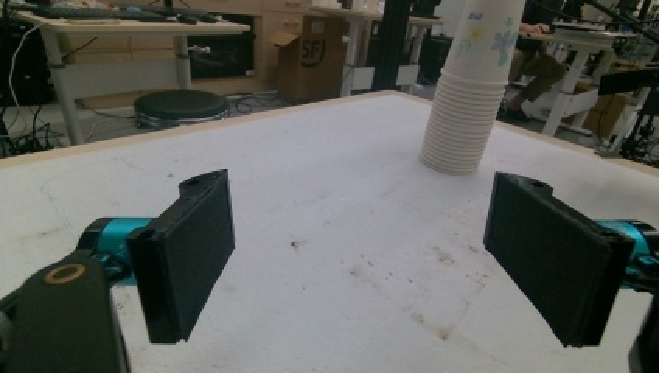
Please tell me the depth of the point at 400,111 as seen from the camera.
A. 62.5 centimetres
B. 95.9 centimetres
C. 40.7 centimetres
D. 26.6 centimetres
A
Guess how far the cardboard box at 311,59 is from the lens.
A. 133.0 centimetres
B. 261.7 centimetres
B
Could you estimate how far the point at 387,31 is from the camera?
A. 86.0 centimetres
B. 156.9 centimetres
B
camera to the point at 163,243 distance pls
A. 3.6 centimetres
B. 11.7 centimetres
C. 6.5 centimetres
C
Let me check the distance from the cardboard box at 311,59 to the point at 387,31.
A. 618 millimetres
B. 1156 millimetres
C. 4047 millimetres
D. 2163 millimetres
B
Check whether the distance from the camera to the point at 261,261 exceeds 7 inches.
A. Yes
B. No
A
